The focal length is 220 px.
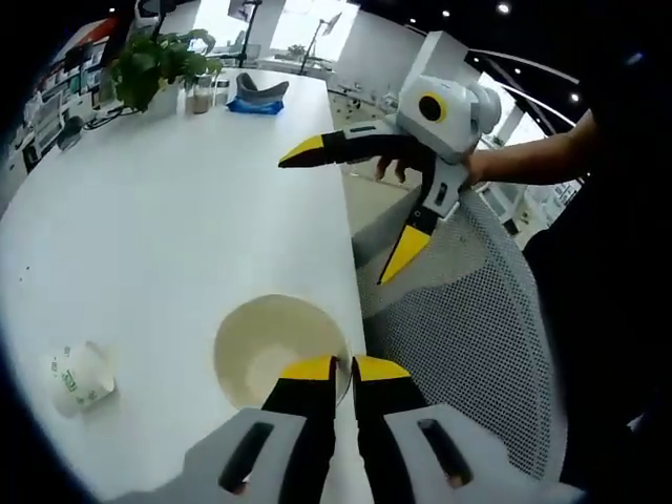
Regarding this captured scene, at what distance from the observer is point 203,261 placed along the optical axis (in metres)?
0.225

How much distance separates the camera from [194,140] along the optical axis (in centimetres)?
37.3

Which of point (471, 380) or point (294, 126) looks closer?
point (471, 380)

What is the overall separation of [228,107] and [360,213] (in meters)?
1.327

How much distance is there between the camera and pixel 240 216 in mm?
285

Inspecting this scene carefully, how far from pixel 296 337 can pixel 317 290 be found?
0.126m

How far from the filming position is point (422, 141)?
0.182 m

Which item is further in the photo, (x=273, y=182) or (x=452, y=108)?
(x=273, y=182)

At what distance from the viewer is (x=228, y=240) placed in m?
0.255

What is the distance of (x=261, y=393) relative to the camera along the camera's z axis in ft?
0.357

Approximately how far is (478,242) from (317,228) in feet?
0.705

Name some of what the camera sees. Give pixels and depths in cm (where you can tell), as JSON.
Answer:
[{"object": "potted plant", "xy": [155, 61]}, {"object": "white table", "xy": [179, 210], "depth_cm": 25.3}, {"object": "small jar", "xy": [202, 97], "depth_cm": 43.9}]

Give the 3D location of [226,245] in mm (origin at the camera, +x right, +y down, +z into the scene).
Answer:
(-142, -8, 250)

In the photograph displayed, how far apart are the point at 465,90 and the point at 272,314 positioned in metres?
0.230

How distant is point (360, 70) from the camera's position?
346.7cm

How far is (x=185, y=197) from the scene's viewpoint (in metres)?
0.270

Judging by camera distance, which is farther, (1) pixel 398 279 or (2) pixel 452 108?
(1) pixel 398 279

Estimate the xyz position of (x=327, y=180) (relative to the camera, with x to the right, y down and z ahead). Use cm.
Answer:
(-2.7, -13.6, 40.8)
